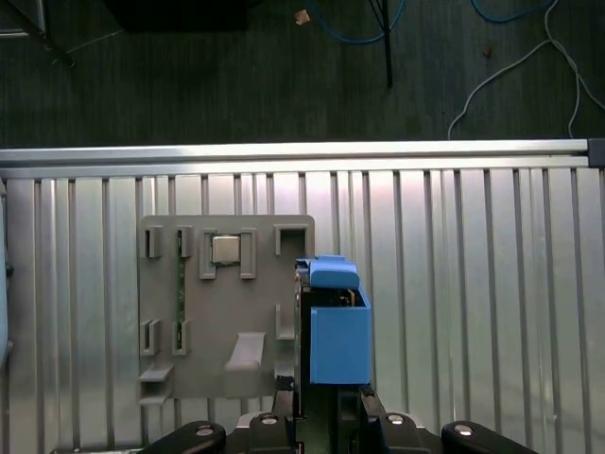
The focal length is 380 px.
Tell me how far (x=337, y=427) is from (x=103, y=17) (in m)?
1.521

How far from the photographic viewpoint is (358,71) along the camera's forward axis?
4.214 ft

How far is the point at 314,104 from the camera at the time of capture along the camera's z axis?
4.163 ft

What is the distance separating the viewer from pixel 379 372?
45.8 cm

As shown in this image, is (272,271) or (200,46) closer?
(272,271)

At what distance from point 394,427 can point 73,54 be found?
1.515 metres

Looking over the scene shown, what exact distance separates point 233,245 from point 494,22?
1.406m

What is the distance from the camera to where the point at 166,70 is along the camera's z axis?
4.079ft

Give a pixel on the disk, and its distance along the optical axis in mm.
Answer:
[337,343], 121 mm

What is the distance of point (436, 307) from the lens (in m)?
0.465

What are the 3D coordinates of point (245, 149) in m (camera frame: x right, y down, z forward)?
(-0.070, -0.099, 0.455)

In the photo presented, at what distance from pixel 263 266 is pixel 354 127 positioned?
948mm

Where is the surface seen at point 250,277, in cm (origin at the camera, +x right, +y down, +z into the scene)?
(-6.1, 5.4, 43.5)

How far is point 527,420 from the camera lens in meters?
0.467

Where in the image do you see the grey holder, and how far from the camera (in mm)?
(228, 305), 441 mm

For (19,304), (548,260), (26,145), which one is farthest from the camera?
(26,145)

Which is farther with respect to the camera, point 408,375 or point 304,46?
point 304,46

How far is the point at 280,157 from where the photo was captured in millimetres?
462

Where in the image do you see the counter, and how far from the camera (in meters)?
[473,285], 0.468 meters

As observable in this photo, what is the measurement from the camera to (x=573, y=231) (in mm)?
479
